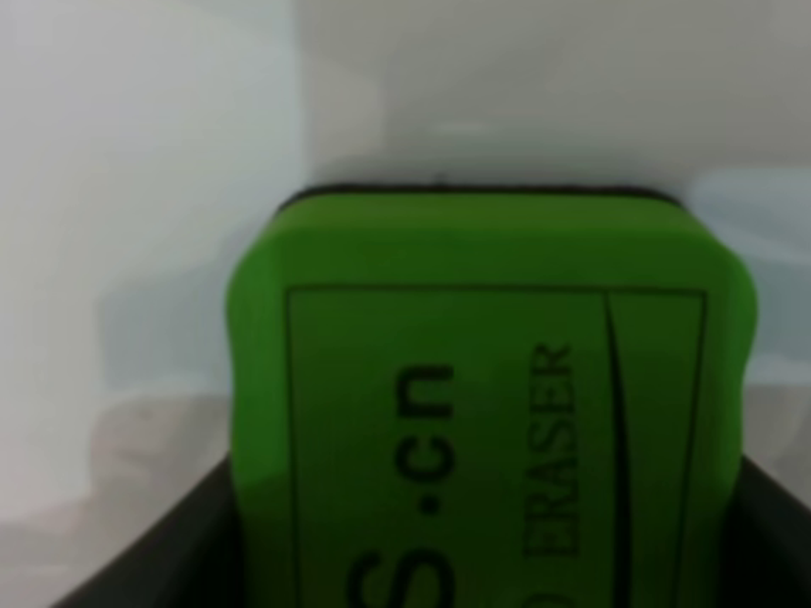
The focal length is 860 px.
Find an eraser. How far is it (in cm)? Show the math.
Position in the image: (489, 397)
Opposite edges: (234, 397), (742, 397)
Size in the image = 742 − 234 = 508 px
Physical size ≈ 5.6 cm
Distance = focal length × physical size ÷ size in the image = 860 × 5.6 ÷ 508 = 9.5 cm
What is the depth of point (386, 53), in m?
0.097
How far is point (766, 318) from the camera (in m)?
0.118
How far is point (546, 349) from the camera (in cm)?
9.4
